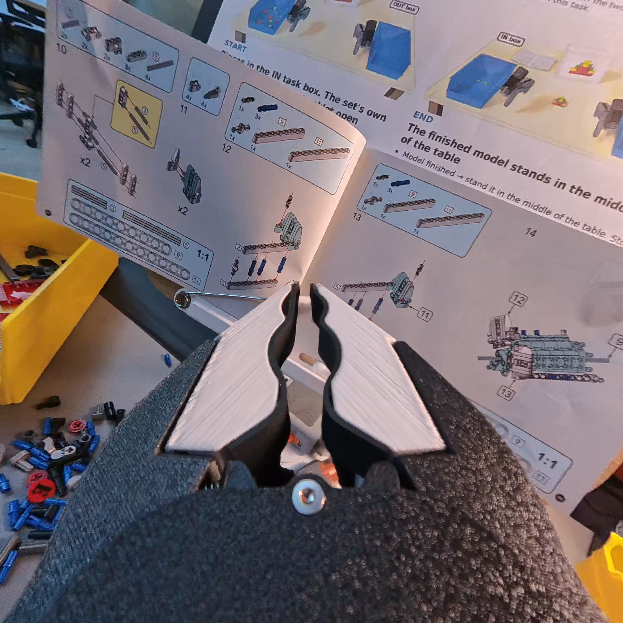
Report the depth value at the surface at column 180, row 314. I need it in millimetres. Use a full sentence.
From the viewpoint of this photo, the surface at column 180, row 314 is 413mm away.
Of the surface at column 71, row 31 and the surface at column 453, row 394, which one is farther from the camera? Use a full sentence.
Comparing how far the surface at column 453, row 394 and the surface at column 71, row 31 are from the camera, the farther is the surface at column 71, row 31.
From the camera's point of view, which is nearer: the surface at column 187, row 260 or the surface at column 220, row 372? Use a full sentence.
Of the surface at column 187, row 260 and the surface at column 220, row 372, the one in front from the camera's view is the surface at column 220, row 372.
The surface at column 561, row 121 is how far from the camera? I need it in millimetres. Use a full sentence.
The depth of the surface at column 561, row 121 is 144mm.
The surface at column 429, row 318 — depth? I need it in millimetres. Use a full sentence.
The surface at column 429, row 318 lies at roughly 162mm from the camera.
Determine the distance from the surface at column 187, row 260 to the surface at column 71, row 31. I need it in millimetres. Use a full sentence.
The distance separating the surface at column 187, row 260 and the surface at column 71, row 31 is roughly 125mm.
